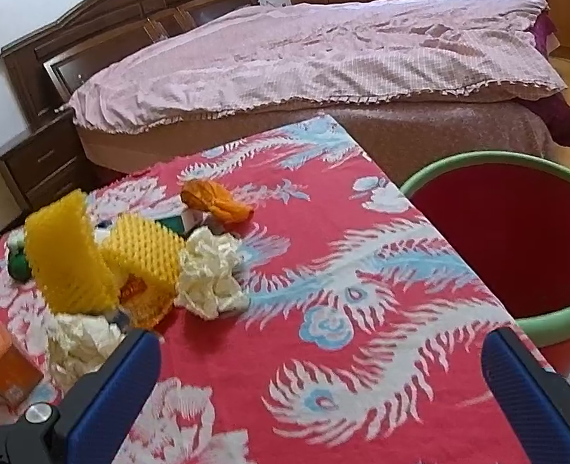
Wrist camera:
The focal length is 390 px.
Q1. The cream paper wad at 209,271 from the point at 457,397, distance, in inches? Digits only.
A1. 6.8

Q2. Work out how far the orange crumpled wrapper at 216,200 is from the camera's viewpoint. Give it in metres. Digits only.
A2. 0.355

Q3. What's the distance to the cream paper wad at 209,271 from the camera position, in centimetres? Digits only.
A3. 26.1

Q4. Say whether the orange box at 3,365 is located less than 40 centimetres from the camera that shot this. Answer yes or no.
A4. Yes

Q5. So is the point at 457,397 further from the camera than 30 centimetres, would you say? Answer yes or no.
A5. No

